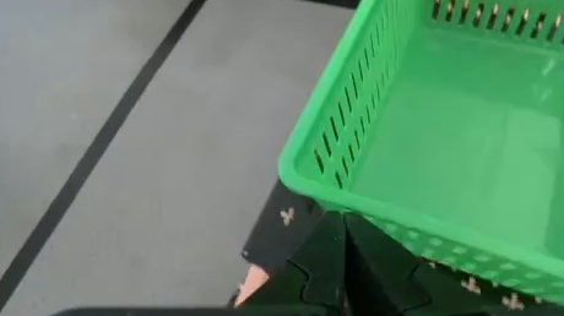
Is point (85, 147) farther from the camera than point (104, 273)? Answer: yes
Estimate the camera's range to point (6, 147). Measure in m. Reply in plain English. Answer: 1.56 metres or so.
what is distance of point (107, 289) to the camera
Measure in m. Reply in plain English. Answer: Approximately 1.22 metres.
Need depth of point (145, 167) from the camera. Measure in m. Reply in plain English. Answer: Close to 1.39 metres.
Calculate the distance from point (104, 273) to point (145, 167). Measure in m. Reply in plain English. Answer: Looks like 0.36 metres.
